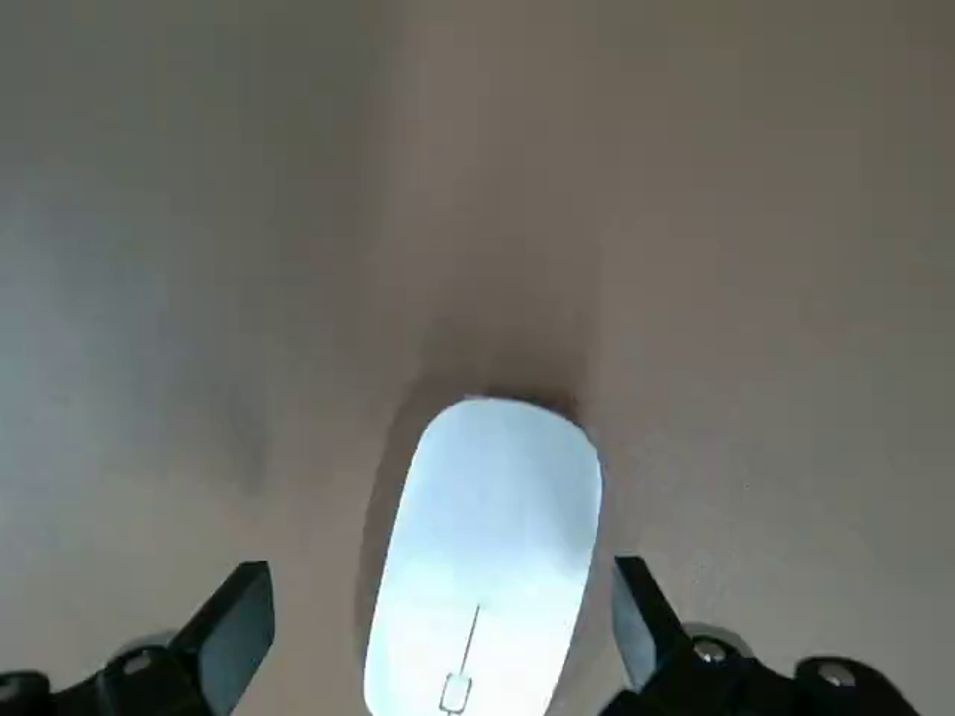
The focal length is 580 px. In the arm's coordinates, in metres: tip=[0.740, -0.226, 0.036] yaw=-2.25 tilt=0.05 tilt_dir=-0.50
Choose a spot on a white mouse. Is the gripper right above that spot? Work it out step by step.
White mouse: at (482, 551)
Going straight down, the gripper lands at: (449, 554)
Error right in the picture ≈ 0.009 m
Error up in the picture ≈ 0.000 m
Picture right, in the arm's axes = (cos(yaw), sin(yaw)) = (cos(-2.25), sin(-2.25)) = (-0.628, -0.778)
Picture up, in the arm's axes = (-sin(yaw), cos(yaw)) = (0.778, -0.628)
Move = error right × picture right + error up × picture up = 0.009 × (-0.628, -0.778) + 0.000 × (0.778, -0.628) = (-0.006, -0.007) m
New position = tip + move = (0.740, -0.226) + (-0.006, -0.007) = (0.734, -0.233) m
Length of the move = √((-0.006)² + (-0.007)²) = 0.009 m
Lined up (within 0.02 m)? 0.009 < 0.02, so yes
